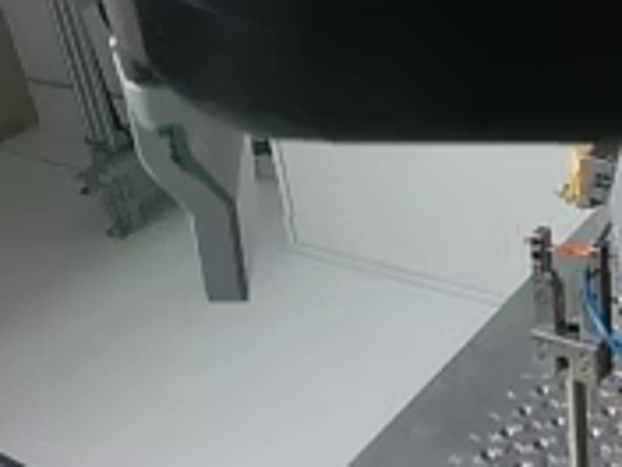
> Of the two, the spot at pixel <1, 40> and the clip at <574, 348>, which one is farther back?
The more distant is the spot at pixel <1, 40>.
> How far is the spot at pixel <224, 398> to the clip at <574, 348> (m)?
1.39 m or so.
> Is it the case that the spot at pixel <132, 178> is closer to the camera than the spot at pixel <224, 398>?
Nope.
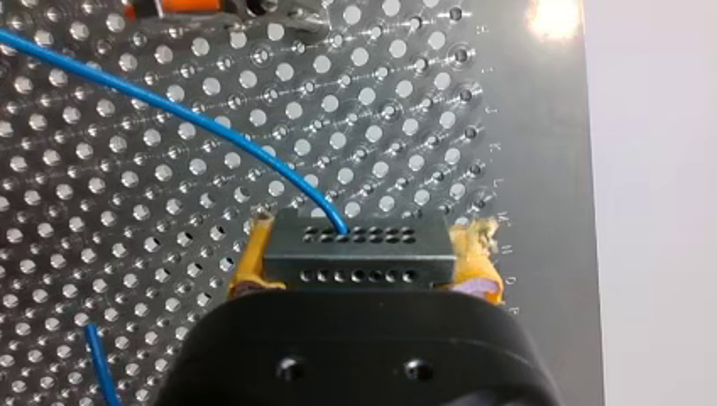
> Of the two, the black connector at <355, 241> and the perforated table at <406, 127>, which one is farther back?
The more distant is the perforated table.
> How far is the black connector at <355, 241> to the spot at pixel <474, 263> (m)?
0.03 m or so.
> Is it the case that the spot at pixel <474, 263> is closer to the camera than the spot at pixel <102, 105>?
Yep.
